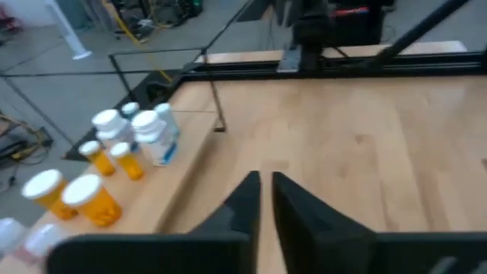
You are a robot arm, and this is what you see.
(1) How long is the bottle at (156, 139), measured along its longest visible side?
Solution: approx. 86mm
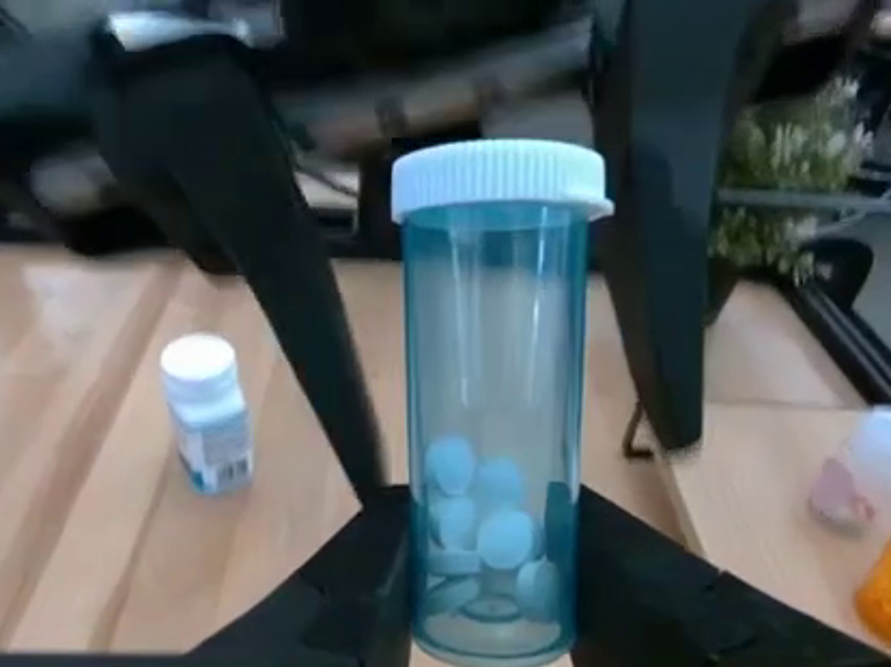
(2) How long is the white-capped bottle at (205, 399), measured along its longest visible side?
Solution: approx. 92mm
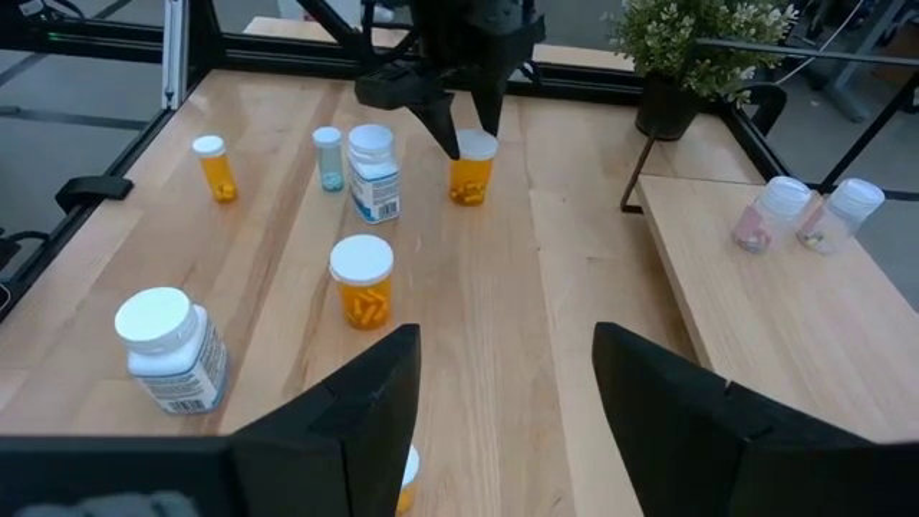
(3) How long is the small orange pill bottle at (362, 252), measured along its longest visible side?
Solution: approx. 74mm
